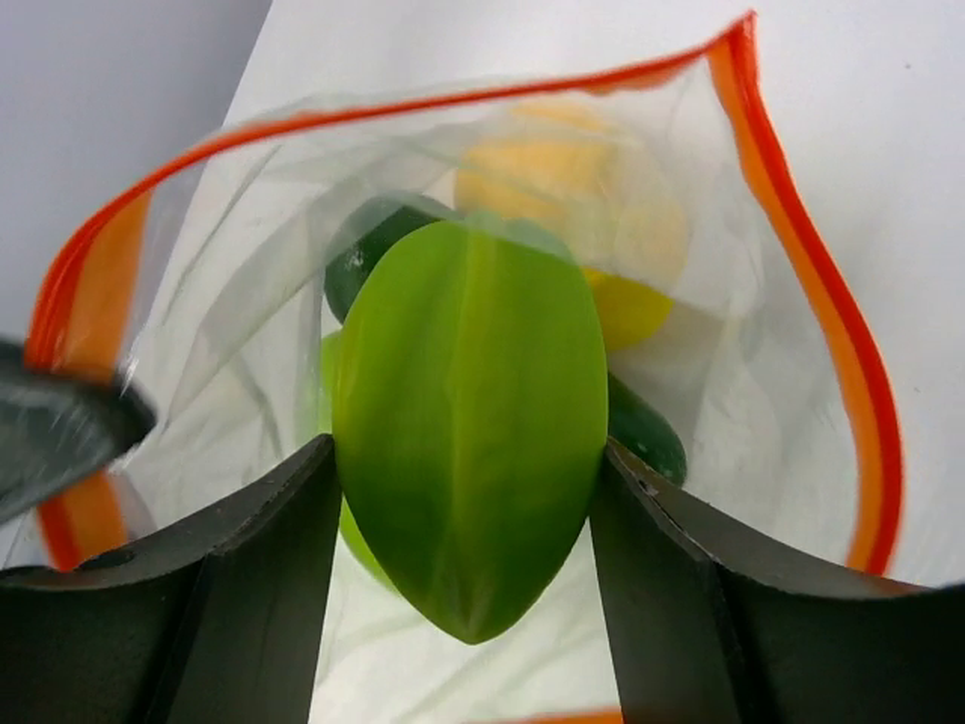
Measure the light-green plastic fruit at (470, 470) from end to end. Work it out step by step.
Physical size ≈ 8.9 cm
Edge pixels: (470, 227), (470, 643)
Apparent size = 643 - 227 = 416 px
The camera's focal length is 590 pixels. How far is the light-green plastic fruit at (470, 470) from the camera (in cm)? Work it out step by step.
Depth = focal length * physical size / apparent size = 590 * 8.9 / 416 = 12.6 cm
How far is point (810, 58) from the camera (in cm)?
25.0
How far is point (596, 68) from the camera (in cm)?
31.4
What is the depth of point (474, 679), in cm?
28.4
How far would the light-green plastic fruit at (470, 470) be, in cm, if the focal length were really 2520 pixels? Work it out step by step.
Depth = focal length * physical size / apparent size = 2520 * 8.9 / 416 = 53.9 cm
